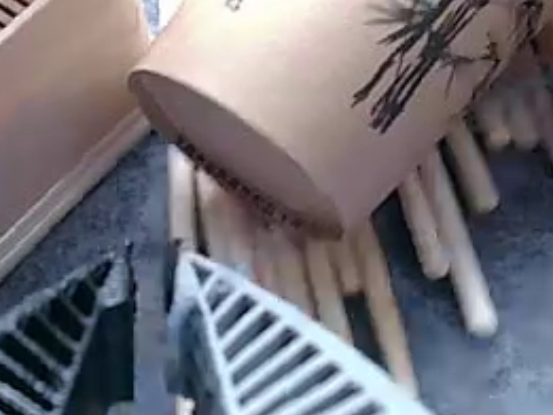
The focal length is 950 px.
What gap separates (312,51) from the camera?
0.565 feet

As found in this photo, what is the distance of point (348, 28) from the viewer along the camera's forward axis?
0.567ft

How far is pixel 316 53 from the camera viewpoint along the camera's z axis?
0.172 metres

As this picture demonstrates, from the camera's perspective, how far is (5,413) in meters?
0.101

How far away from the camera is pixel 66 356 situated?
4.45 inches

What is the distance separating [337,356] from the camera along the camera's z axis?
10.6cm
